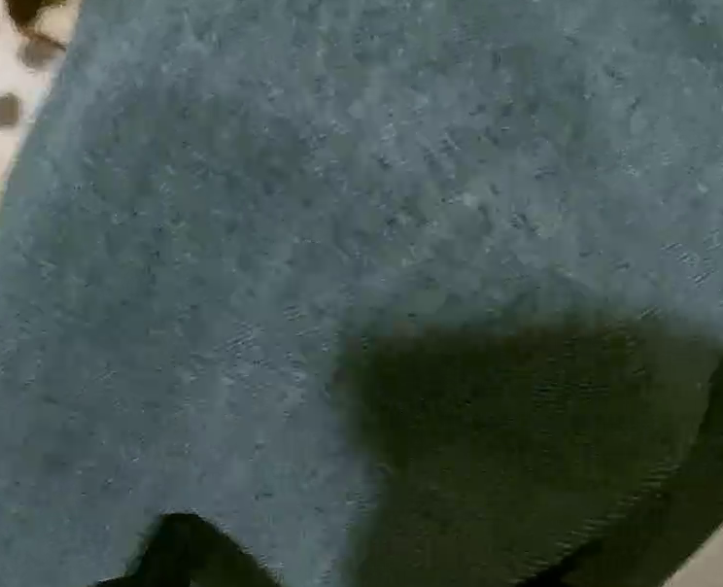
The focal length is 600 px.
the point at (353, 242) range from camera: 9.9cm.
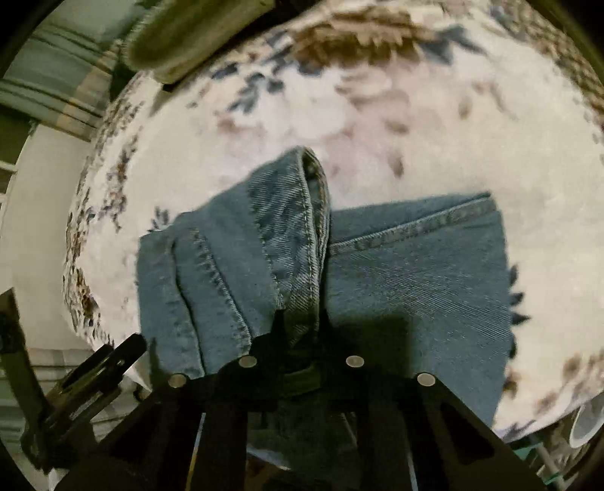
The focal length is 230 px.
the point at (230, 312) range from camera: 16.9cm.
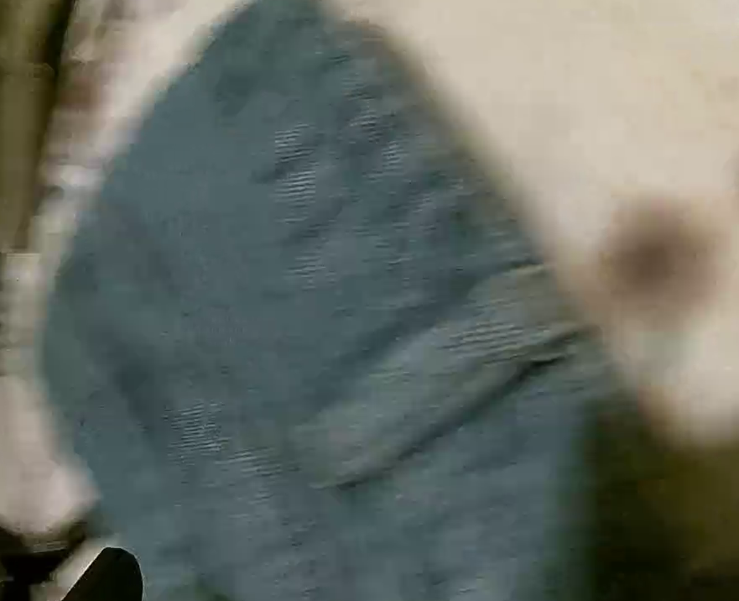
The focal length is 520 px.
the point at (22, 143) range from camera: 44.2cm.
